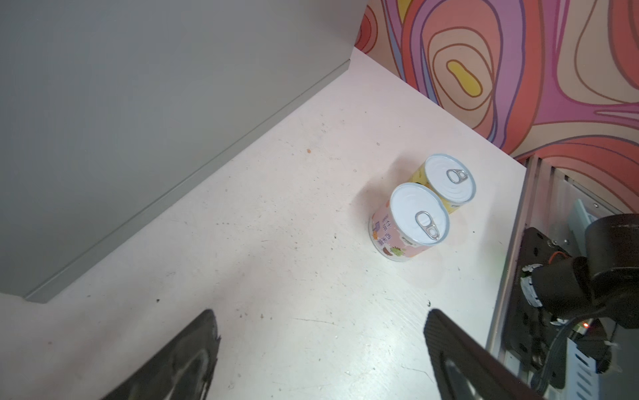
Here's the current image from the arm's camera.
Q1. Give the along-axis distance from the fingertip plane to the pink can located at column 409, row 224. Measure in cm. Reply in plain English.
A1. Projected onto the approach axis, the distance from the fingertips to the pink can located at column 409, row 224 comes to 15 centimetres.

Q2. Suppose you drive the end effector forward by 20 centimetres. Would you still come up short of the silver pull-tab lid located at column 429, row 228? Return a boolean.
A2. False

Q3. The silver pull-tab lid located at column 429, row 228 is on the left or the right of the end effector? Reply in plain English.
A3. To bring the tool in line with the silver pull-tab lid located at column 429, row 228, nudge it right.

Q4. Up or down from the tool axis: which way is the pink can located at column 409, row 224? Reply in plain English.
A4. In the gripper's frame, the vertical direction toward the pink can located at column 409, row 224 is down.

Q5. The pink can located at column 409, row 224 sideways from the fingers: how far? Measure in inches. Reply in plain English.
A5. The left/right displacement of the pink can located at column 409, row 224 relative to the tool tip is 4 inches to the right.

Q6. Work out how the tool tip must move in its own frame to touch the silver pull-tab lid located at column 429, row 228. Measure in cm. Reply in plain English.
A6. Using the gripper's own axes, the move from the fingertips to the silver pull-tab lid located at column 429, row 228 is 12 centimetres to the right, 6 centimetres down and 15 centimetres forward.

